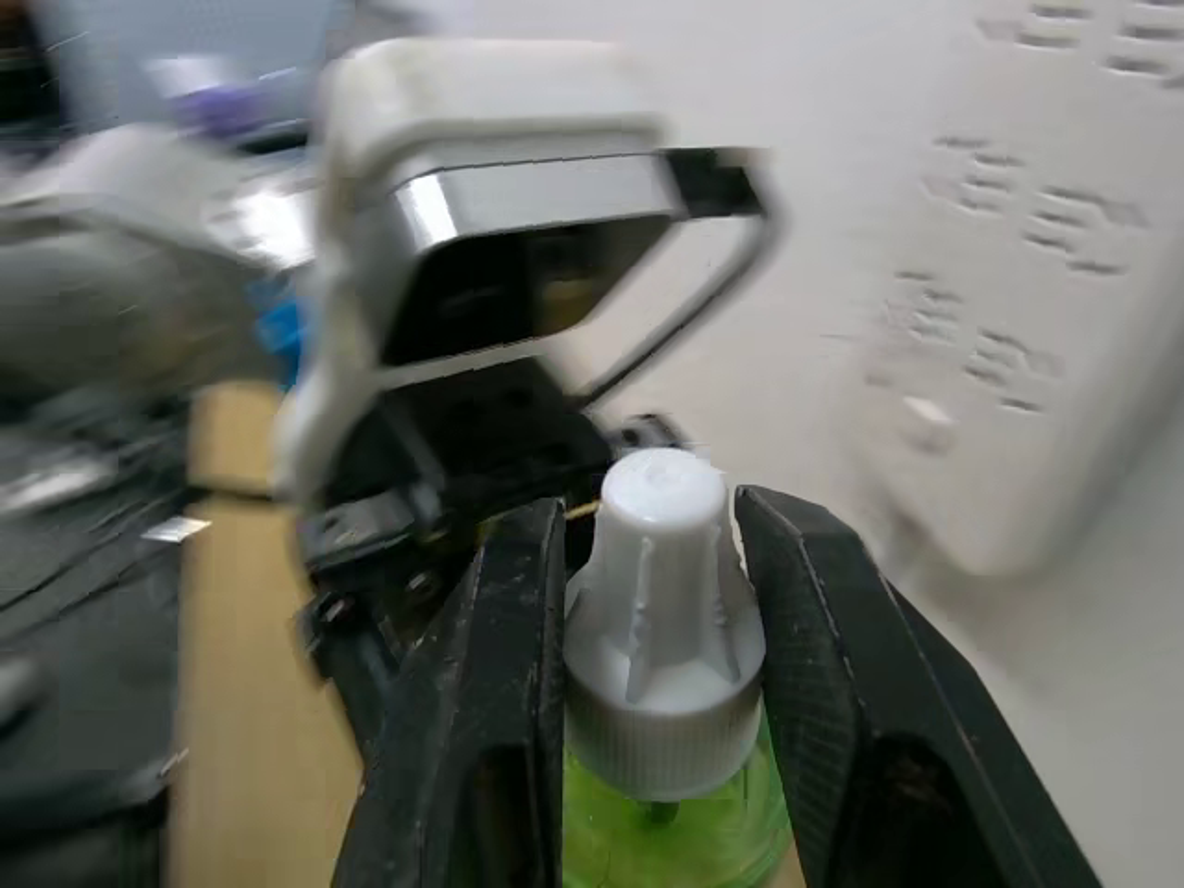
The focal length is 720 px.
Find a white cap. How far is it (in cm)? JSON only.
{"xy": [663, 648], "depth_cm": 8.3}
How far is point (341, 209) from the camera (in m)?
0.109
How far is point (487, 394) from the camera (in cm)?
15.2
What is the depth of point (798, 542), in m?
0.078
